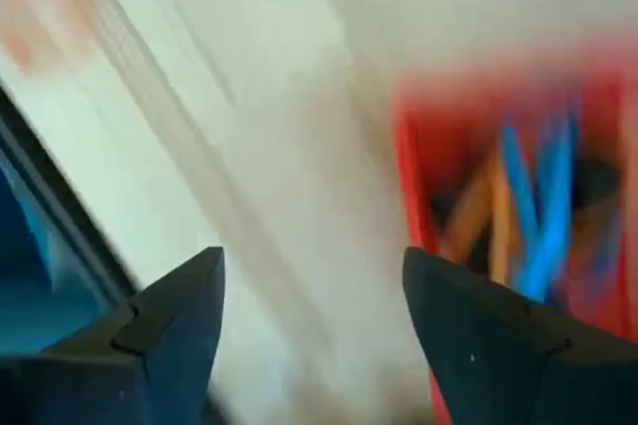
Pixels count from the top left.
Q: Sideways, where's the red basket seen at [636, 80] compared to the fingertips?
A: Right by 14.6 cm.
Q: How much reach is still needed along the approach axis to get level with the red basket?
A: 9.7 cm.
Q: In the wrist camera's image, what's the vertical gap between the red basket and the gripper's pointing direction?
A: Up by 3.7 cm.
